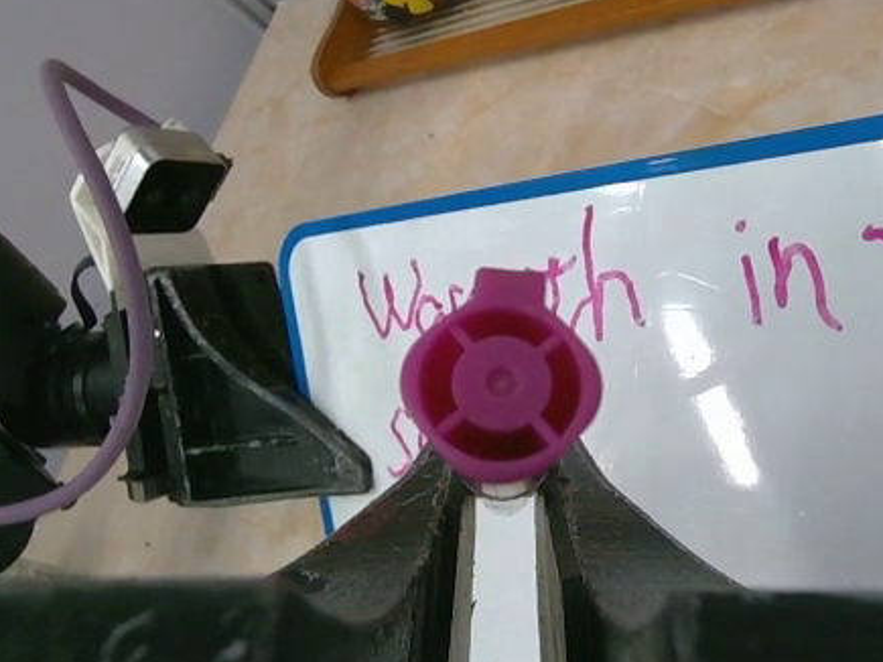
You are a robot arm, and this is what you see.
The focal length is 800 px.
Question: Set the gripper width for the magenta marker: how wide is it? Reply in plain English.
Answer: Around 17 mm across.

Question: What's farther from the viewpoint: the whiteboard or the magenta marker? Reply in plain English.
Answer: It's the whiteboard.

